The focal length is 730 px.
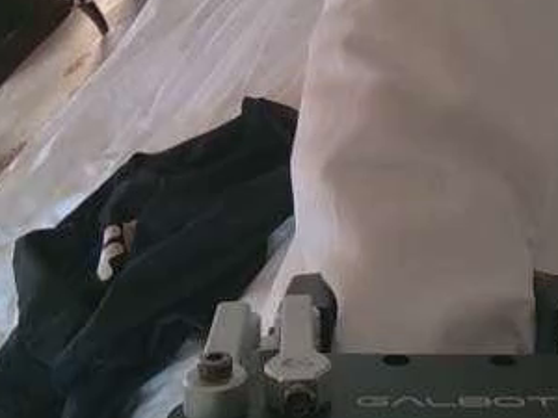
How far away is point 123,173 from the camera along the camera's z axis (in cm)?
81.3

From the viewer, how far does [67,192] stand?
98.4 centimetres

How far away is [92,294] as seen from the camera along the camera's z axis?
2.098 feet

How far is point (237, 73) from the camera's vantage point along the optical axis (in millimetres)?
888

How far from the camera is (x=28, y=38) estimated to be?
17.457 ft

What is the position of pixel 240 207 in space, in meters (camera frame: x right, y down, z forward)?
(-0.028, -0.002, 0.585)

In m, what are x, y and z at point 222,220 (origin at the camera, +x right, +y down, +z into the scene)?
(-0.042, 0.008, 0.583)

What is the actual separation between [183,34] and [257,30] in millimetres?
232

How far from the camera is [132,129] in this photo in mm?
1012

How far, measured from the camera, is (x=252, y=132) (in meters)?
0.677

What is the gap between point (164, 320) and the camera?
56.3cm

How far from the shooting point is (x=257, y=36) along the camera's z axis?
921 mm

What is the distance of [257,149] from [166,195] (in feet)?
0.295

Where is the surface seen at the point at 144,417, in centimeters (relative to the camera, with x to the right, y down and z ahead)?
(-9.4, 14.8, 56.6)
